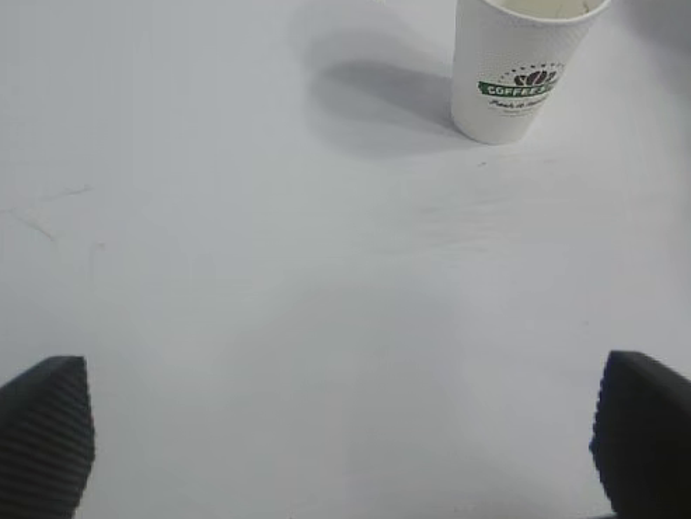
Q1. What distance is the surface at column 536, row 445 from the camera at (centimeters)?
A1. ~37.0 cm

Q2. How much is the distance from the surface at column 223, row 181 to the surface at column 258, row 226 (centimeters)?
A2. ~4.1 cm

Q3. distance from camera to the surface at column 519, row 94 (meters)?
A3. ~0.422 m

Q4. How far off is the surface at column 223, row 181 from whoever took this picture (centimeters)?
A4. ~44.7 cm

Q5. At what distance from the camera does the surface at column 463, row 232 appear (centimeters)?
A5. ~43.9 cm

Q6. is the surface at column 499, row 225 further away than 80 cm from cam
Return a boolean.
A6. False

